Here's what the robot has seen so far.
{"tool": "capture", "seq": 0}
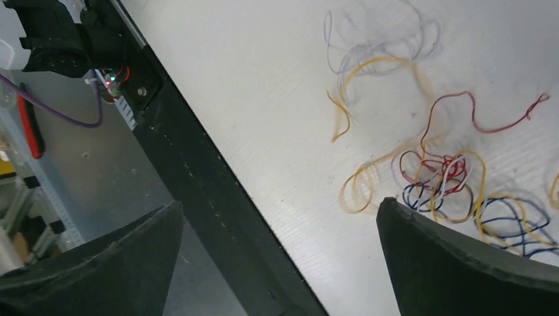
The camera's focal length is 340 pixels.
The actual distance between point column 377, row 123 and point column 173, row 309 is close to 0.52 m.
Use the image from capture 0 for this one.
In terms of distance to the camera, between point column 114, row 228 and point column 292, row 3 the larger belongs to point column 114, row 228.
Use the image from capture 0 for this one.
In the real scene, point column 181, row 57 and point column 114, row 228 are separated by 0.39 m, point to point.
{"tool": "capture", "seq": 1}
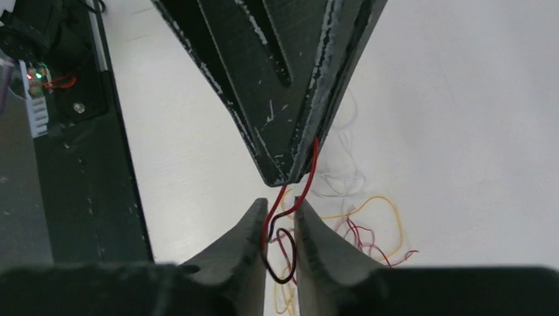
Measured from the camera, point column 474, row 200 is 0.43 m away.
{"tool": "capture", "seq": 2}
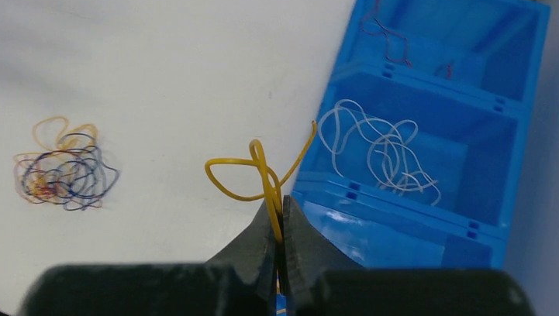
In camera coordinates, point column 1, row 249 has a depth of 0.47 m.
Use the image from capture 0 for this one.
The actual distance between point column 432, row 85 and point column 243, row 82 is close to 0.22 m.
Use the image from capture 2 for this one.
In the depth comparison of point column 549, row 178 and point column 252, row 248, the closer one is point column 252, row 248.
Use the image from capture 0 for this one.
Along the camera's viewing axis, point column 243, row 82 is 0.42 m out.
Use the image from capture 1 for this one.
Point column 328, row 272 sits 0.07 m from the camera.
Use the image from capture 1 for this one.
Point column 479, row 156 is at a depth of 0.44 m.
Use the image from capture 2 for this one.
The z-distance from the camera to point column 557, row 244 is 0.33 m.
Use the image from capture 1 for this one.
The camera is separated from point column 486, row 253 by 0.42 m.
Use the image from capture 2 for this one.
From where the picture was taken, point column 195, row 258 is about 0.46 m away.
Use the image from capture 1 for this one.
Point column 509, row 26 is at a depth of 0.47 m.
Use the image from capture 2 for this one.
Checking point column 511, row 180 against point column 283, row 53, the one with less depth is point column 511, row 180.
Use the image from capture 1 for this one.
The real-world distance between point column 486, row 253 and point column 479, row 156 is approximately 0.13 m.
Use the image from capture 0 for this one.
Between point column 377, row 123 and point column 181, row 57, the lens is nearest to point column 377, row 123.
